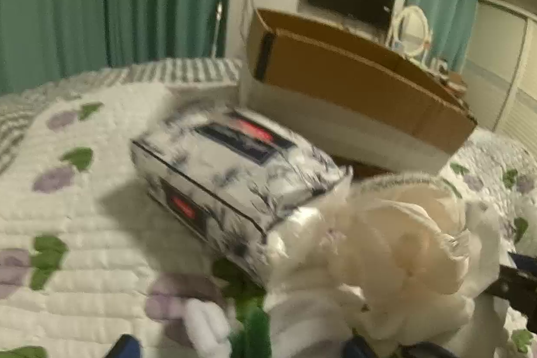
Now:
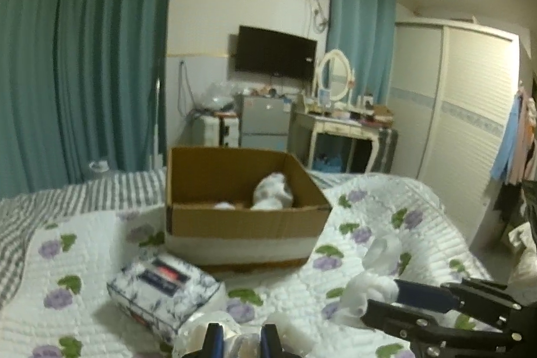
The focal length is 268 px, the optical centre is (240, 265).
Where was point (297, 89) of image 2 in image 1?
[370, 36]
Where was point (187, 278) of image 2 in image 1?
[290, 144]
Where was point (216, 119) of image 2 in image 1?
hidden
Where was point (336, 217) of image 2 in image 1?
hidden
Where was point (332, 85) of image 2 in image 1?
[406, 42]
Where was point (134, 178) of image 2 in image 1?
[193, 62]
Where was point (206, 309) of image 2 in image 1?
[325, 207]
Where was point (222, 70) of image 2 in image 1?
[293, 1]
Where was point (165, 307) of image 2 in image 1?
[248, 183]
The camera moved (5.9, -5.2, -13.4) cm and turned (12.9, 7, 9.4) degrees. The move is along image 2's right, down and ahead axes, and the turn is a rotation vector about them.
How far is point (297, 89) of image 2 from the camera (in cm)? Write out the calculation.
In image 1: (370, 36)
Lens distortion: too large to triangulate
Estimated depth ≈ 197.4 cm
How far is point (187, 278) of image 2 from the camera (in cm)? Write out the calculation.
In image 1: (290, 144)
Lens distortion: too large to triangulate
Estimated depth ≈ 28.6 cm
